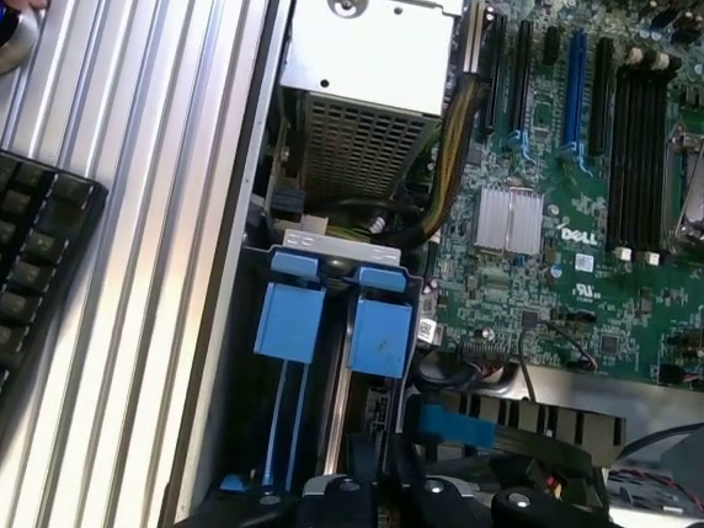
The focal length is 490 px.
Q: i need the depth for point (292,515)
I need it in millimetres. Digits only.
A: 103
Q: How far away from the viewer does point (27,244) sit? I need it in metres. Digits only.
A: 0.29
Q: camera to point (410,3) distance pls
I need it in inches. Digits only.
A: 7
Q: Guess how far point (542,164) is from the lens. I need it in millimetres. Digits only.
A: 343
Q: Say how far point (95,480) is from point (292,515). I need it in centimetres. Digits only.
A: 27
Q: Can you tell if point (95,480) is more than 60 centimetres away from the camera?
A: No
